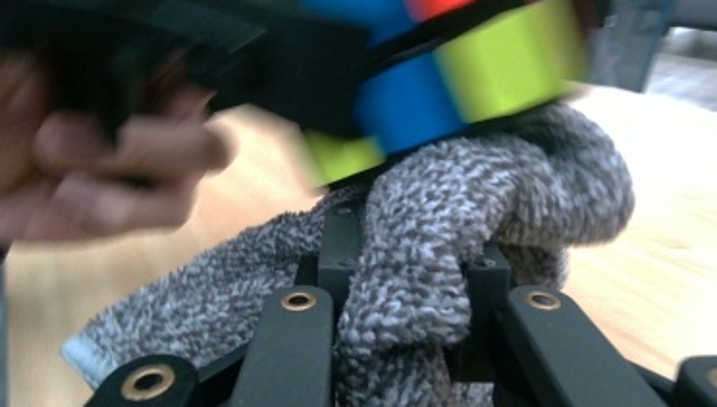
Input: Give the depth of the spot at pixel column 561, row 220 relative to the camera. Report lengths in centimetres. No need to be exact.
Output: 9 centimetres
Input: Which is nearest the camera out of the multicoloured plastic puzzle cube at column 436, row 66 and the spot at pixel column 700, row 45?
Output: the multicoloured plastic puzzle cube at column 436, row 66
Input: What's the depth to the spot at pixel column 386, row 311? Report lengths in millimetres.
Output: 66 millimetres
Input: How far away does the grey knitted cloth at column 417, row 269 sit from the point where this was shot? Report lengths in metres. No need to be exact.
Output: 0.07 metres
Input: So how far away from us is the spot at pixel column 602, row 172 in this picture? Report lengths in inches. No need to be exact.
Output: 3 inches
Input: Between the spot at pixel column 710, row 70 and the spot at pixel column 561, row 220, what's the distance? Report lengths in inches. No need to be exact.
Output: 114 inches
